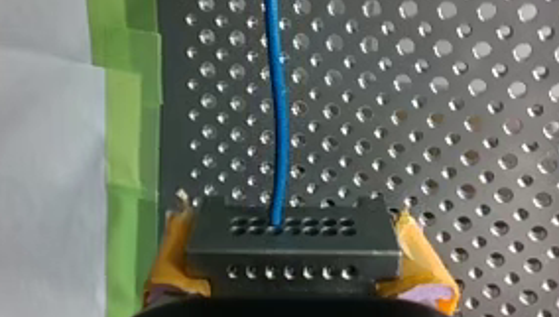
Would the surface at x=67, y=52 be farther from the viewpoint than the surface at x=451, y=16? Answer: yep
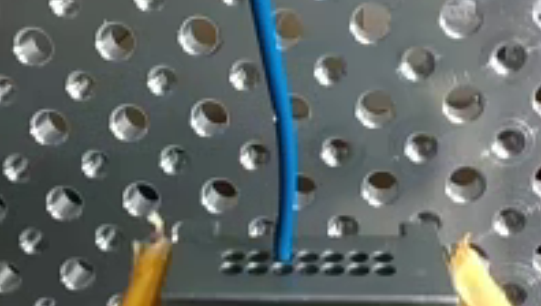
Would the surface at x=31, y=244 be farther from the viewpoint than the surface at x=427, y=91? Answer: yep
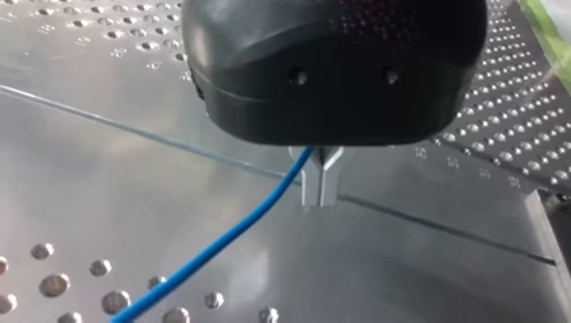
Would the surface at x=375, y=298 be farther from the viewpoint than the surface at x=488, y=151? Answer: nope
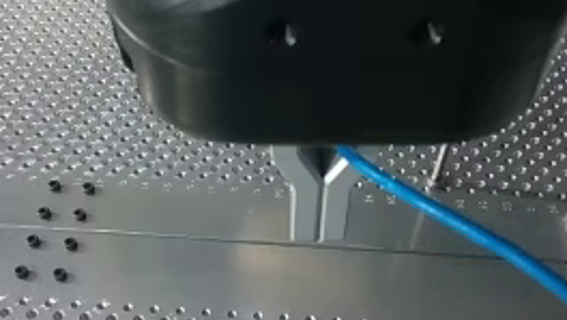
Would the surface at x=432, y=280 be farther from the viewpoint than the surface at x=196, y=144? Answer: nope
